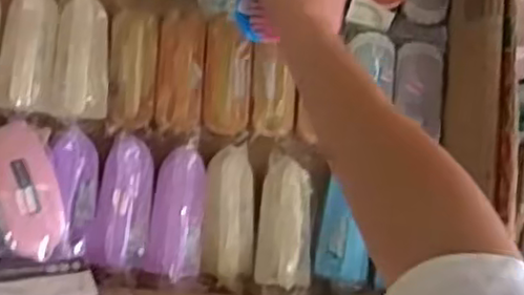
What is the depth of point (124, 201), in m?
0.705
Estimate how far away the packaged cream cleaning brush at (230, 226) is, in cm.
74.1
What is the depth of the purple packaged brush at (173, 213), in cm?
73.0
